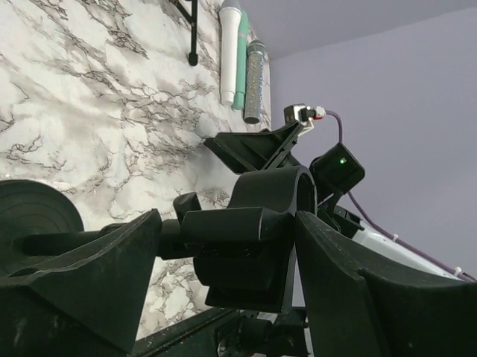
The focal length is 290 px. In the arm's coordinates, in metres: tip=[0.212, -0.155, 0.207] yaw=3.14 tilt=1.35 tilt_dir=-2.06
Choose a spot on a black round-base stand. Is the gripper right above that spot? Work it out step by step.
Black round-base stand: pixel (33, 208)
Where the gripper would land: (228, 218)
Gap right in the image ~ 0.013 m, ignoring height (the point only appears left of the landing spot because of the viewpoint)
Gap up in the image ~ 0.014 m
Image right, in the arm's axes = (cos(yaw), sin(yaw)) = (cos(3.14), sin(3.14)) = (-1.000, 0.002)
Image up, in the arm's axes = (-sin(yaw), cos(yaw)) = (-0.002, -1.000)
Move = gap right * image right + gap up * image up = 0.013 * (-1.000, 0.002) + 0.014 * (-0.002, -1.000) = (-0.013, -0.014) m
Goal = tip + move = (0.212, -0.155) + (-0.013, -0.014) = (0.199, -0.169) m
Length of the move = sqrt((-0.013)**2 + (-0.014)**2) = 0.019 m
Lined up (within 0.02 m)? 0.019 < 0.02, so yes
